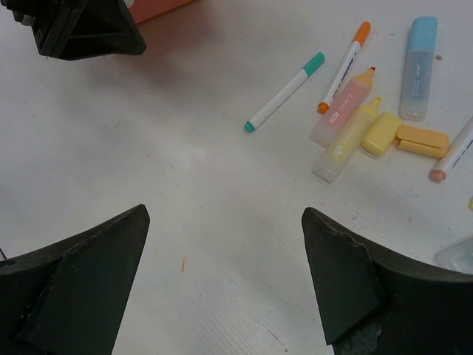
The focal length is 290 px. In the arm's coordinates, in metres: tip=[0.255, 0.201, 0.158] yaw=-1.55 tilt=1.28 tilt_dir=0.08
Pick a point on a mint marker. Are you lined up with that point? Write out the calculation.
Mint marker: pixel (252, 125)
Spot straight below the gripper: (261, 254)
Error right in the image ≈ -0.004 m
Error up in the image ≈ 0.134 m
Image right, in the arm's axes = (cos(yaw), sin(yaw)) = (cos(-1.55), sin(-1.55)) = (0.021, -1.000)
Image up, in the arm's axes = (-sin(yaw), cos(yaw)) = (1.000, 0.021)
Move = error right * image right + error up * image up = -0.004 * (0.021, -1.000) + 0.134 * (1.000, 0.021) = (0.134, 0.007) m
Goal = tip + move = (0.255, 0.201) + (0.134, 0.007) = (0.389, 0.208) m
Length of the move = sqrt(0.134^2 + 0.007^2) = 0.134 m
Lined up (within 0.02 m)? 0.134 >= 0.02, so no
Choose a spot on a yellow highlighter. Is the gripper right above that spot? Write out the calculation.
Yellow highlighter: pixel (342, 148)
Spot straight below the gripper: (261, 254)
Error right in the image ≈ 0.084 m
Error up in the image ≈ 0.095 m
Image right, in the arm's axes = (cos(yaw), sin(yaw)) = (cos(-1.55), sin(-1.55)) = (0.021, -1.000)
Image up, in the arm's axes = (-sin(yaw), cos(yaw)) = (1.000, 0.021)
Move = error right * image right + error up * image up = 0.084 * (0.021, -1.000) + 0.095 * (1.000, 0.021) = (0.097, -0.082) m
Goal = tip + move = (0.255, 0.201) + (0.097, -0.082) = (0.352, 0.119) m
Length of the move = sqrt(0.097^2 + (-0.082)^2) = 0.127 m
Lined up (within 0.02 m)? 0.127 >= 0.02, so no
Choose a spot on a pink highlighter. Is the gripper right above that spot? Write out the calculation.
Pink highlighter: pixel (355, 92)
Spot straight below the gripper: (261, 254)
Error right in the image ≈ 0.104 m
Error up in the image ≈ 0.156 m
Image right, in the arm's axes = (cos(yaw), sin(yaw)) = (cos(-1.55), sin(-1.55)) = (0.021, -1.000)
Image up, in the arm's axes = (-sin(yaw), cos(yaw)) = (1.000, 0.021)
Move = error right * image right + error up * image up = 0.104 * (0.021, -1.000) + 0.156 * (1.000, 0.021) = (0.158, -0.101) m
Goal = tip + move = (0.255, 0.201) + (0.158, -0.101) = (0.413, 0.100) m
Length of the move = sqrt(0.158^2 + (-0.101)^2) = 0.188 m
Lined up (within 0.02 m)? 0.188 >= 0.02, so no
